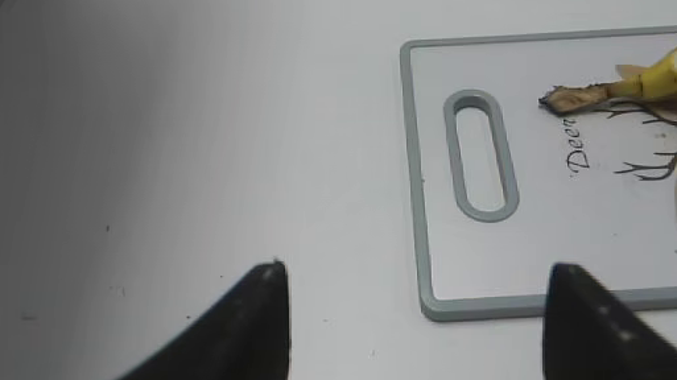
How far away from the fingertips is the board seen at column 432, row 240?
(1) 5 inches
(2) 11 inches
2
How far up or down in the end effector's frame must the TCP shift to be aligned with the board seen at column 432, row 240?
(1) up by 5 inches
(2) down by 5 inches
2
